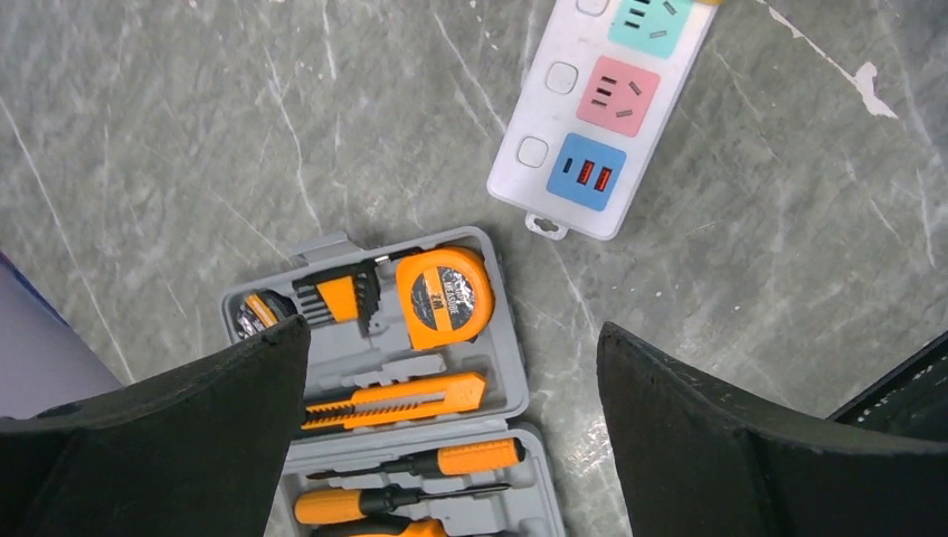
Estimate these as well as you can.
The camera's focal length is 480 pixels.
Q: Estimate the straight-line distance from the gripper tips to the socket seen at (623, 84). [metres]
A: 0.176
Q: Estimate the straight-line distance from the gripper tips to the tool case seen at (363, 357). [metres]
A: 0.199
